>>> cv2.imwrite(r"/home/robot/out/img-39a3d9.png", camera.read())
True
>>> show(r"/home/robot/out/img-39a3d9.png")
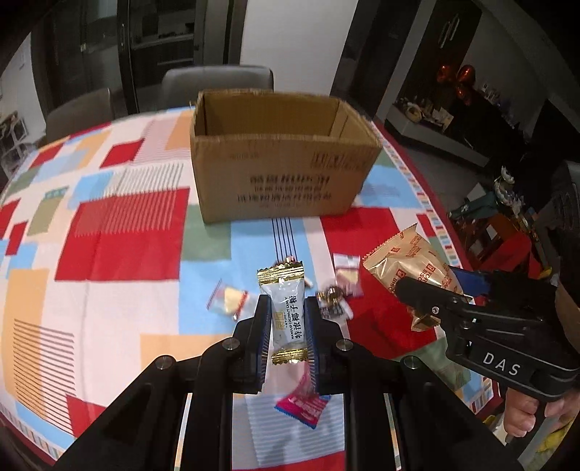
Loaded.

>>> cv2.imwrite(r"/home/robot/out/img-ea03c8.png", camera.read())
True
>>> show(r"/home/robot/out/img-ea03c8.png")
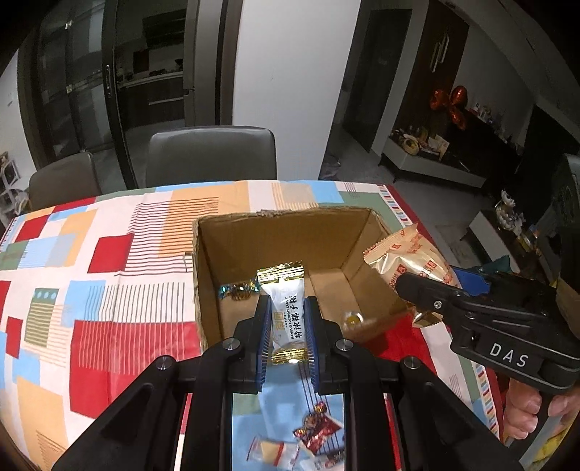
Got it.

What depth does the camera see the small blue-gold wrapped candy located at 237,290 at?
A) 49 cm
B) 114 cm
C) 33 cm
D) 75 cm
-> C
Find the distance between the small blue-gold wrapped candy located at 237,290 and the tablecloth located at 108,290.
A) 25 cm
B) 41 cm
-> A
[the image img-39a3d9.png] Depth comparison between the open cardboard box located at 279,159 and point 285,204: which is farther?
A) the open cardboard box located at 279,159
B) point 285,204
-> B
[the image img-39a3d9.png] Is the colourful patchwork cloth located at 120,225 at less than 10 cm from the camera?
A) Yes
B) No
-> B
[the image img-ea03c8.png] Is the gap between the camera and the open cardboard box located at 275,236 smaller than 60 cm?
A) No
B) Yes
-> B
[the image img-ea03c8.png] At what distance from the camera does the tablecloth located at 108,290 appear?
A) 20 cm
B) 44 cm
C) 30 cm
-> C
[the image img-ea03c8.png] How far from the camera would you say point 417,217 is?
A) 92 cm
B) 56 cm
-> B
